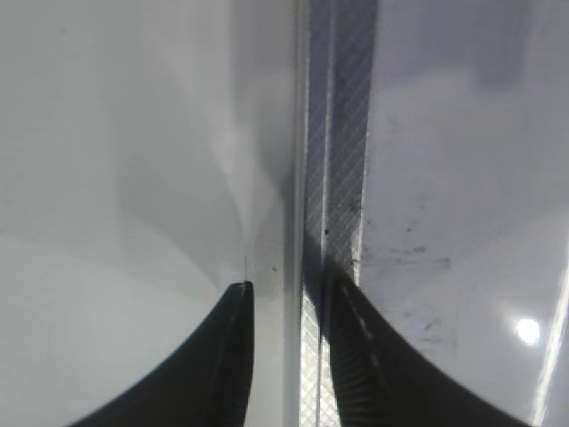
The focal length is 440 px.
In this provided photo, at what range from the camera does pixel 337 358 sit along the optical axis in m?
0.106

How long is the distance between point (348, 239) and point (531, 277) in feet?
0.192

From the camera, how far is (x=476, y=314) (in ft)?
0.440

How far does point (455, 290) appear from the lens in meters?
0.130

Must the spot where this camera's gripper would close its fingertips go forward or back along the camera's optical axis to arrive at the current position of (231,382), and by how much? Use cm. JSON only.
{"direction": "back", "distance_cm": 3.8}

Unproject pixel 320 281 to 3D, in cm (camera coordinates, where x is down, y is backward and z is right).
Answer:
(2.3, -12.4, 1.0)

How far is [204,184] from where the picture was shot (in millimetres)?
117

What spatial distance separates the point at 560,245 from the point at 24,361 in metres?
0.160

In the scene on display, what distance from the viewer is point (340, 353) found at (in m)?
0.103

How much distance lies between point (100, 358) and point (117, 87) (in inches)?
3.14

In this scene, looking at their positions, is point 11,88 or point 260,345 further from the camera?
point 260,345

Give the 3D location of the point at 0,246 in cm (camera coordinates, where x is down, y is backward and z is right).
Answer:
(1.3, -11.6, -7.5)

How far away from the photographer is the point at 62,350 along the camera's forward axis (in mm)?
129

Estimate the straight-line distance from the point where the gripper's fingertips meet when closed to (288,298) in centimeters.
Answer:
1.3

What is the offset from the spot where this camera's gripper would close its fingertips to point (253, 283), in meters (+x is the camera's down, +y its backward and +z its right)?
(-0.010, -0.009, -0.012)

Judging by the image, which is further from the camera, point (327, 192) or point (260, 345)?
point (260, 345)

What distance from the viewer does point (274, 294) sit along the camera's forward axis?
13.1cm

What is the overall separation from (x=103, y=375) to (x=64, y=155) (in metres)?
0.068

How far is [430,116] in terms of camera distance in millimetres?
111

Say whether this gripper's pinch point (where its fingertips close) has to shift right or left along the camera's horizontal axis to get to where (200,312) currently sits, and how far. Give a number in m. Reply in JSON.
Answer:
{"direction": "left", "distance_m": 0.028}

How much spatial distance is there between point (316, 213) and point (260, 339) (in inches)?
1.84

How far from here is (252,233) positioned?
0.124 meters

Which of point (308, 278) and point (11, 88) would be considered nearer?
point (11, 88)

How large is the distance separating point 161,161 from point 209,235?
0.080 feet

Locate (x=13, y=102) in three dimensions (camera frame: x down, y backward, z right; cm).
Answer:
(-2.3, -10.5, -6.4)
